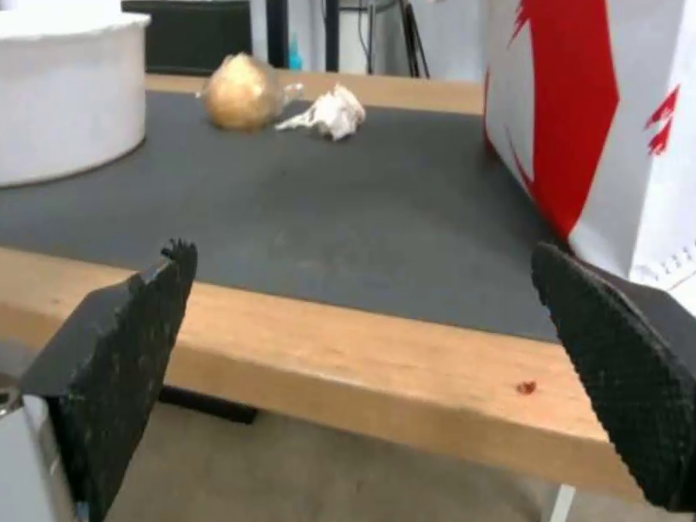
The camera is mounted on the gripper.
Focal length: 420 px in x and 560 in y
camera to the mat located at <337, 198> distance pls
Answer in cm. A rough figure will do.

34 cm

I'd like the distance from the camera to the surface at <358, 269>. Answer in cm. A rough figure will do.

26 cm

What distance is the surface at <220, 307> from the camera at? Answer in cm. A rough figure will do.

23 cm

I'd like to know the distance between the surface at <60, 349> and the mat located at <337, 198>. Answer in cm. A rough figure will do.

27 cm

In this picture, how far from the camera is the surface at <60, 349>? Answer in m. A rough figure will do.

0.08 m

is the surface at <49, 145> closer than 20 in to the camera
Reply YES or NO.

YES

